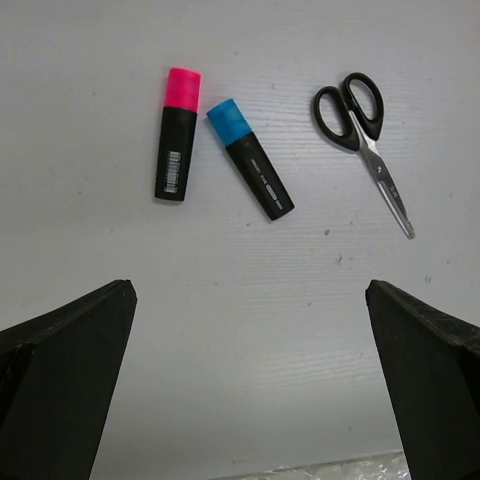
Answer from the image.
Give an estimate of the overall length of the blue-capped highlighter @ column 241, row 144. Give it in cm. Around 10.3cm
width of the blue-capped highlighter @ column 241, row 144, in cm? Around 2.6cm
gripper aperture needed for the pink-capped highlighter @ column 177, row 120, in cm? Around 2.6cm
Report the depth value at the blue-capped highlighter @ column 241, row 144. Give it in cm. Around 31.7cm
How much length does the pink-capped highlighter @ column 177, row 120 have, in cm? Around 10.3cm
